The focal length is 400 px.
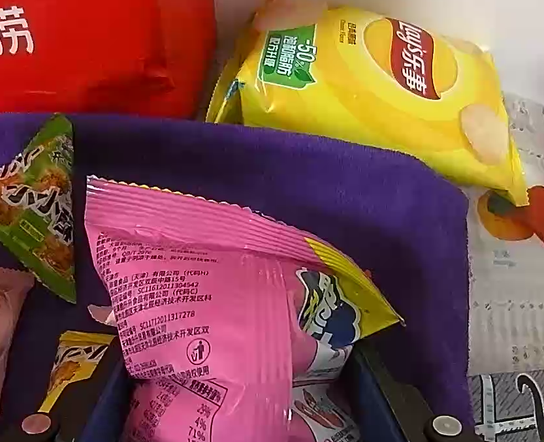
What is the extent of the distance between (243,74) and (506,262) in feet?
0.57

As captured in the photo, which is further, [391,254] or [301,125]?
[301,125]

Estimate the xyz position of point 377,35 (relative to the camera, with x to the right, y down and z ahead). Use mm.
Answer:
(62, -108, 211)

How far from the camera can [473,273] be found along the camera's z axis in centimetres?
19.1

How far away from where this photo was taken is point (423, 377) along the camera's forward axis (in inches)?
5.23

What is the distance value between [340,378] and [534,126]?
0.28 meters

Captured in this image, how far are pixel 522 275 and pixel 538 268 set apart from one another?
1.6cm

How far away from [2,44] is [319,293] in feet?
0.60

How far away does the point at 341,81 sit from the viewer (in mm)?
195

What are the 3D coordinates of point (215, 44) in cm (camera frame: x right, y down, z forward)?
(-3.6, -11.8, 24.8)

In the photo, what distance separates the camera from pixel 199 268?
0.316ft

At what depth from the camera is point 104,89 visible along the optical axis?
0.573 ft

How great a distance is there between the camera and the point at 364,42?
20.7 centimetres

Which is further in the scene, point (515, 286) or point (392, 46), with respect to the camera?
point (392, 46)

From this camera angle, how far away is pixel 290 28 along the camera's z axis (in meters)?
0.21

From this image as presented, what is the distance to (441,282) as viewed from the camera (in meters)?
0.16

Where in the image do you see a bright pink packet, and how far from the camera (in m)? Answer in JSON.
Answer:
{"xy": [226, 333], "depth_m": 0.085}

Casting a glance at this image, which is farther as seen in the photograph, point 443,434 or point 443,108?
point 443,108
